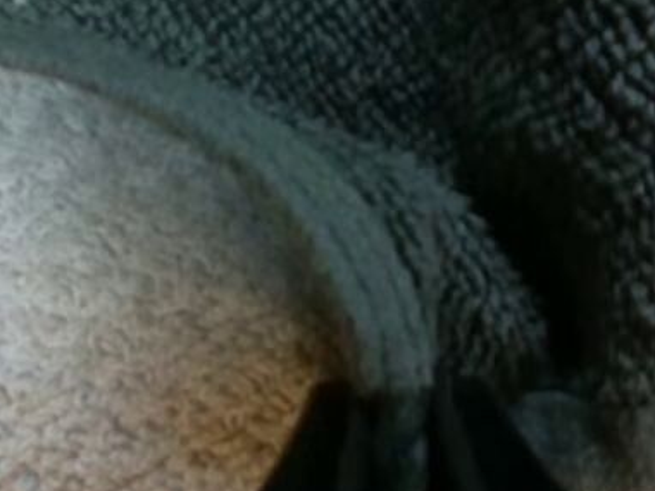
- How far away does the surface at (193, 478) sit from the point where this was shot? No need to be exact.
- It's roughly 12 cm from the lens.
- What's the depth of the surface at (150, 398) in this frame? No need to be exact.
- 12 cm or so.
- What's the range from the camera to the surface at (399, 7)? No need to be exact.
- 13 cm, roughly.
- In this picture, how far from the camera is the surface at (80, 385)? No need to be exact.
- The surface at (80, 385) sits about 12 cm away.
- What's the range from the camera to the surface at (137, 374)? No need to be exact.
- Around 12 cm.
